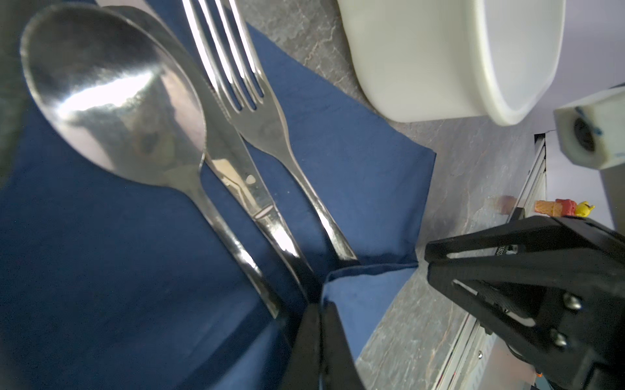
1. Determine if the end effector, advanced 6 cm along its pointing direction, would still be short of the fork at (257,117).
No.
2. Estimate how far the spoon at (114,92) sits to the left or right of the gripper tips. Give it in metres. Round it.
0.06 m left.
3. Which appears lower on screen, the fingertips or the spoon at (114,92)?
The fingertips.
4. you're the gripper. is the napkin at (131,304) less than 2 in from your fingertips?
No.
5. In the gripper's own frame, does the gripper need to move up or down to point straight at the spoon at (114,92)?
Up.
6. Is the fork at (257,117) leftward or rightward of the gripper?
Left.
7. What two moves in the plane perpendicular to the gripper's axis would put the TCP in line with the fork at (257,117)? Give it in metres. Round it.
0.02 m left / 0.07 m up.
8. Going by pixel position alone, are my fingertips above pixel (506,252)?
No.
